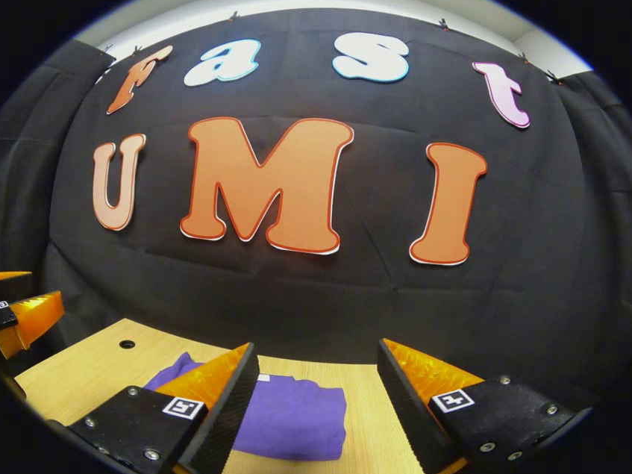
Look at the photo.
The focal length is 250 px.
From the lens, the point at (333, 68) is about 0.400 metres away.
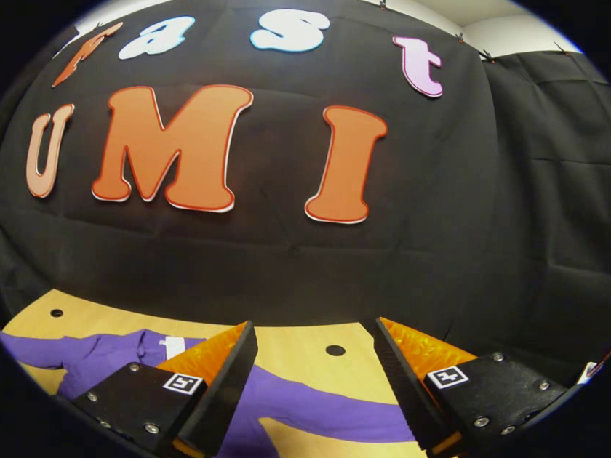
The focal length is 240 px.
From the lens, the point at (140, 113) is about 0.339 metres away.
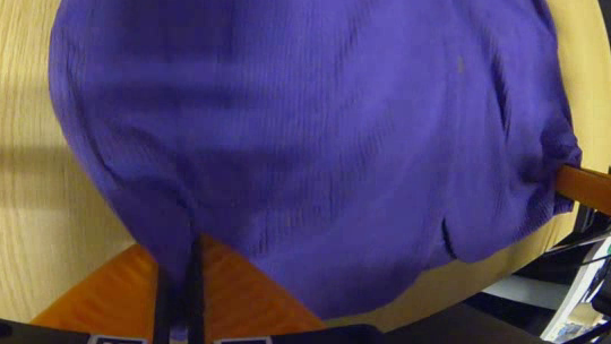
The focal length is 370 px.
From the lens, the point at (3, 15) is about 0.116 metres away.
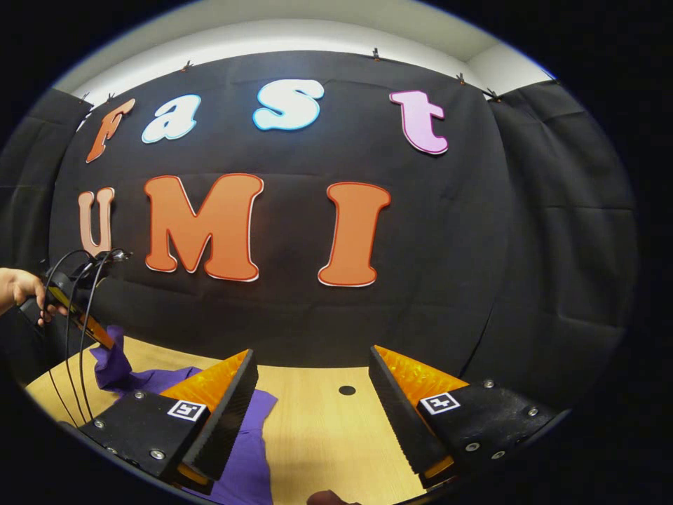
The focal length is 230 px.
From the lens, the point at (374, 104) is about 0.479 metres away.
